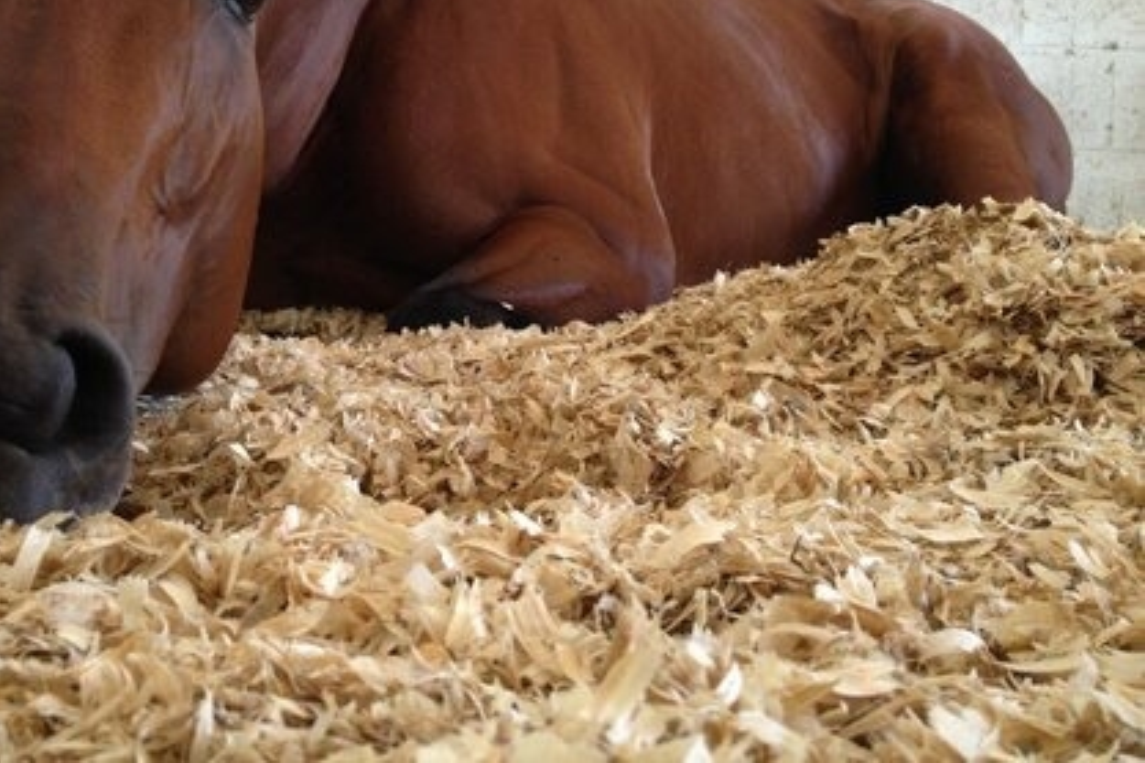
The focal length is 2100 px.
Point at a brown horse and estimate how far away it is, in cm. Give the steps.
Position in the image: (586, 108)
Edge pixels: (264, 75), (1063, 149)
Size in the image = sqrt((1063 - 264)**2 + (149 - 75)**2) = 802 px
Actual size ~ 135.0 cm
Depth = focal length * actual size / size in the image = 2100 * 135.0 / 802 = 353.5 cm
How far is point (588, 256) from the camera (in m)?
3.360
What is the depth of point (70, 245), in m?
2.155
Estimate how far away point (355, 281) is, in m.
3.415
